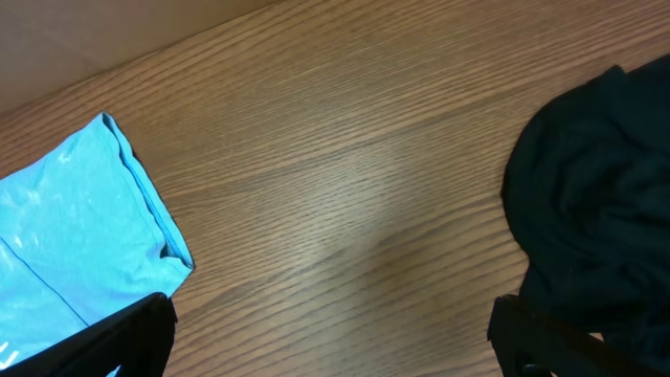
Prompt: depth of the spot at pixel (408,56)
Response: From where the picture was taken, the spot at pixel (408,56) is about 12.7 inches away.

Prompt: From where this photo was taken, how far away is the spot at pixel (437,353)?
Response: Relative to the camera, the spot at pixel (437,353) sits at a depth of 11.4 inches.

Prompt: What's the camera depth reading for the spot at pixel (491,270)?
Response: Relative to the camera, the spot at pixel (491,270) sits at a depth of 11.5 inches.

